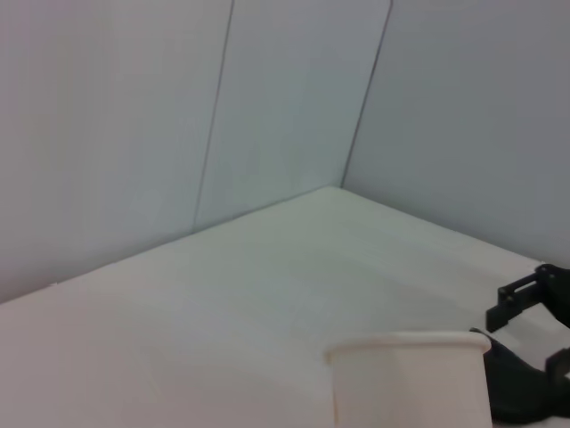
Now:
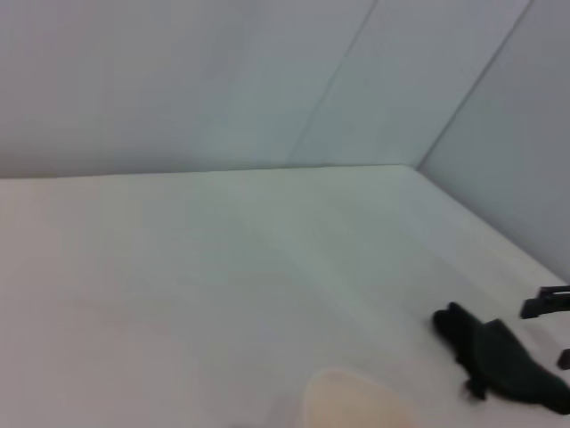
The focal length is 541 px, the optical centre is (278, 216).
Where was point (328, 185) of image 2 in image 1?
[247, 236]
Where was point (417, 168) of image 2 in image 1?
[340, 184]
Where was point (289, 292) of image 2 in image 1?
[223, 392]
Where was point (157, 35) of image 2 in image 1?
out of view
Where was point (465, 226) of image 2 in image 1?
[407, 231]
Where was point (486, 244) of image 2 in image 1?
[435, 243]
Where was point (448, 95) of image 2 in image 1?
[345, 103]
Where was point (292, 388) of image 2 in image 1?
out of view
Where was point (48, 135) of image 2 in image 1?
out of view
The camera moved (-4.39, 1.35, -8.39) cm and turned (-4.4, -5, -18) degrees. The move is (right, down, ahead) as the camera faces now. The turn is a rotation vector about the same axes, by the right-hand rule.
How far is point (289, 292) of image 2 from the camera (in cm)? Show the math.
Same point in image 1: (223, 392)
Lens distortion: small
Without the rotation = (223, 392) rotated by (4.4, 5, 18) degrees = (227, 329)
Parallax in x = 227 - 289 = -62 px
Pixels from centre = 227 - 278 = -51 px
Depth = (focal length * move right - pixels from centre * move ahead) / parallax = (541 * (-4.39) - (-51) * (-8.39)) / (-62) = (-2374.99 - 427.89) / (-62) = -2802.88 / (-62) = 45.2 cm
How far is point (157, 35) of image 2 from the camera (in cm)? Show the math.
Same point in image 1: out of view, so can't triangulate
Estimated depth ≈ 42.5 cm
